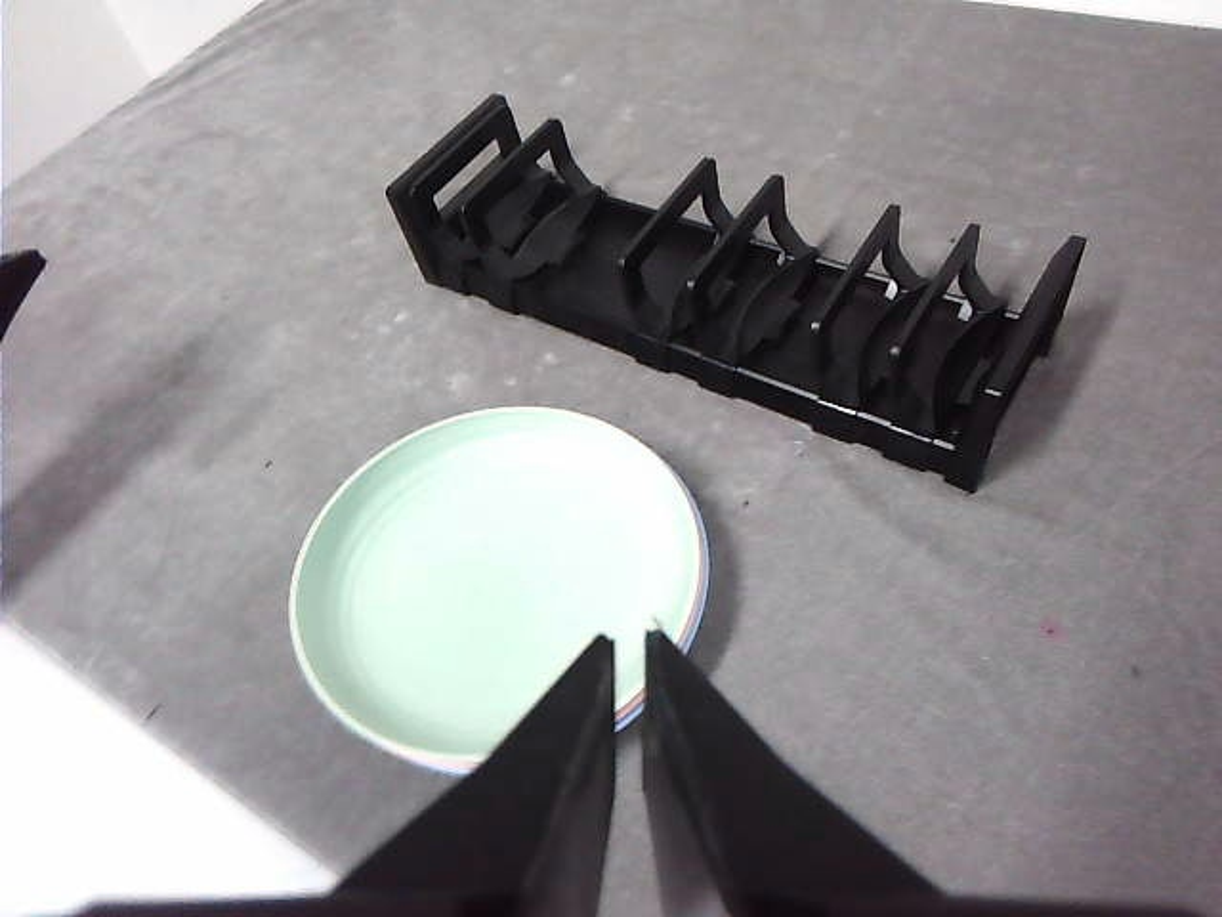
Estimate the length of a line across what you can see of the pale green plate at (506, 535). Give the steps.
True size ≈ 21.1 cm
Edge pixels: (295, 642), (700, 523)
Apparent size = √((700 − 295)² + (642 − 523)²) = 422 px
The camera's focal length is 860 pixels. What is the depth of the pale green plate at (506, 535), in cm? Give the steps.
Depth = focal length × true size / apparent size = 860 × 21.1 / 422 = 43.0 cm
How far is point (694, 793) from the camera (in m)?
0.08
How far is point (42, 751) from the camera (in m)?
0.45
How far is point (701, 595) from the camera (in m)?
0.42
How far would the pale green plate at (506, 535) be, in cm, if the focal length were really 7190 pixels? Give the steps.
Depth = focal length × true size / apparent size = 7190 × 21.1 / 422 = 359.5 cm
